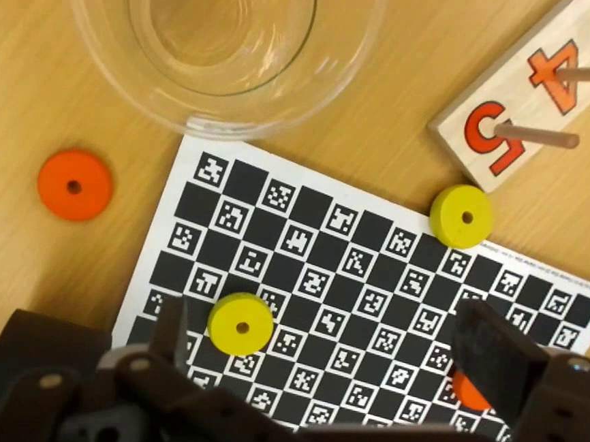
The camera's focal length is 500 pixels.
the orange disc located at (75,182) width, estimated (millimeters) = 36
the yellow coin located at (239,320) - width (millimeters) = 37
